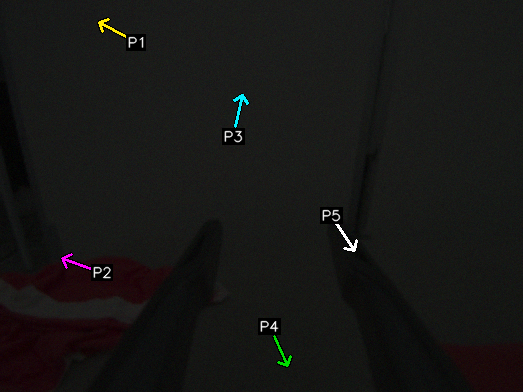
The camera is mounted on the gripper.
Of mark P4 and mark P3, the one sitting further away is mark P3.
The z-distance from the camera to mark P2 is 92 cm.
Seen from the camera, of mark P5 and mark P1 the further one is mark P1.
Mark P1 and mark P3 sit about 40 cm from each other.
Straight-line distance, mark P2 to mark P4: 98 cm.
